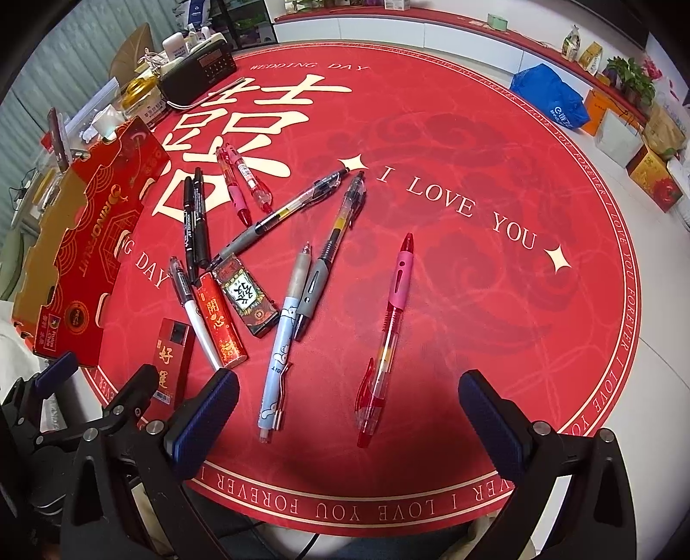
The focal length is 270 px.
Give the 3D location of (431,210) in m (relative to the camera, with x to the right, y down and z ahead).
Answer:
(0.065, -0.065, 0.191)

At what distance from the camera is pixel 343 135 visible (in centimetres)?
23.1

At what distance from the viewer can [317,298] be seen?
0.567 ft

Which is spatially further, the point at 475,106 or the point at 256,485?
the point at 475,106

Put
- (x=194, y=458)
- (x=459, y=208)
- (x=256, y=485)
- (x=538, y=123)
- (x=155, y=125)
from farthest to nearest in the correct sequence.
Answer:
(x=155, y=125)
(x=538, y=123)
(x=459, y=208)
(x=256, y=485)
(x=194, y=458)

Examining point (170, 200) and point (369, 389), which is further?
point (170, 200)

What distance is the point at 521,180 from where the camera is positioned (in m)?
0.193

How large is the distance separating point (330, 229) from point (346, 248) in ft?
0.068

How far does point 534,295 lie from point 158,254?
0.334 metres

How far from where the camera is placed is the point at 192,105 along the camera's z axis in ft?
1.035

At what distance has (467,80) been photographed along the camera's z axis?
0.851 ft

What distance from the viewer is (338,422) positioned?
0.151m

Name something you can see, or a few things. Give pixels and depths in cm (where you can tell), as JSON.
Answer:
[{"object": "light blue pen", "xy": [283, 345], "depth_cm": 16.2}, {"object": "blue bag", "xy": [550, 101]}]

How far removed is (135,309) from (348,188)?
23.1 cm

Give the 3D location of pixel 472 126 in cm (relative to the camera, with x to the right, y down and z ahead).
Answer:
(13.4, -18.1, 22.1)

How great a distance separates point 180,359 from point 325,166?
0.203 metres

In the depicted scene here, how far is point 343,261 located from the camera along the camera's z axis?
0.186 metres

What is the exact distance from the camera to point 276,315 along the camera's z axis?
0.555ft
